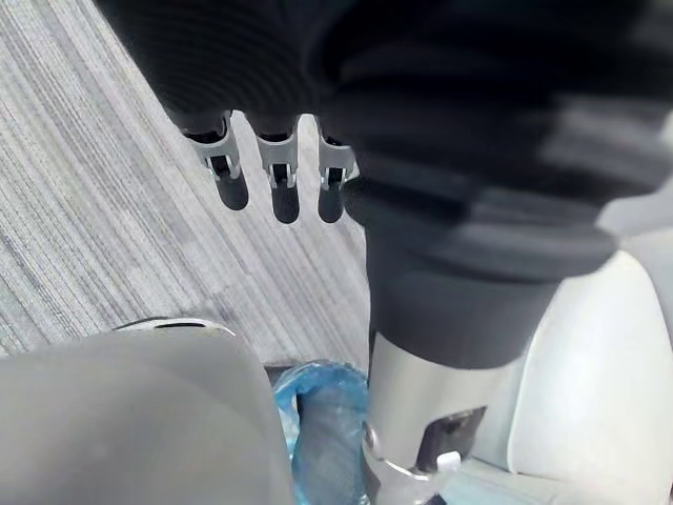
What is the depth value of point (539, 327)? 0.599 m
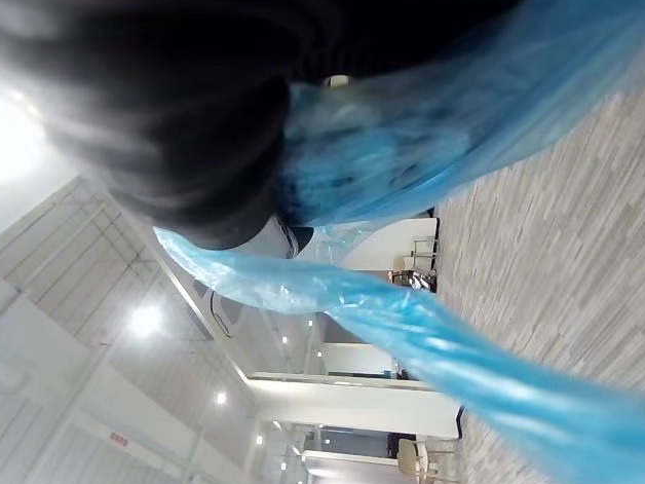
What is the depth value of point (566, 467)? 0.131 m
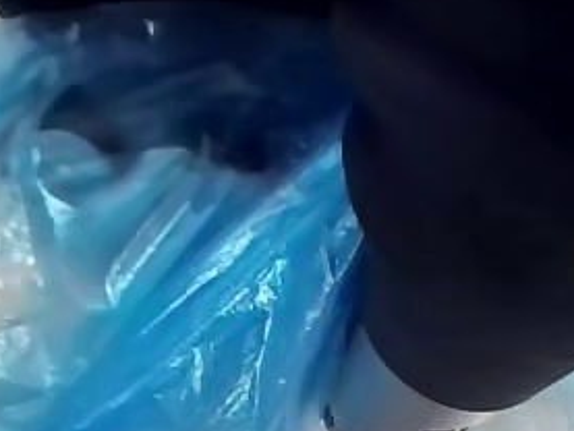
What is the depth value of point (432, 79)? 0.063 m
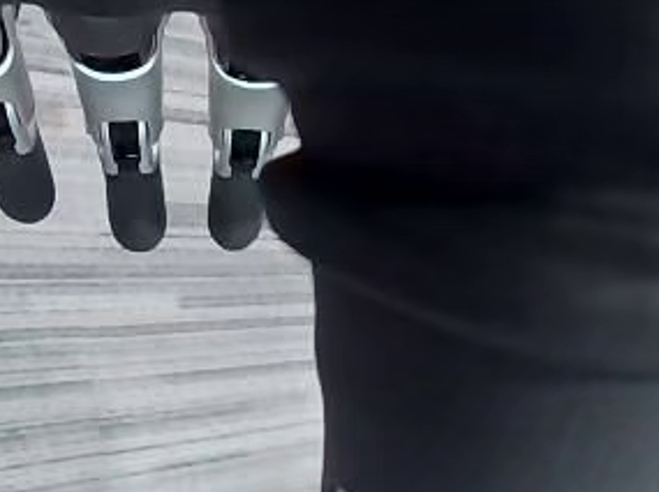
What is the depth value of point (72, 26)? 0.110 m
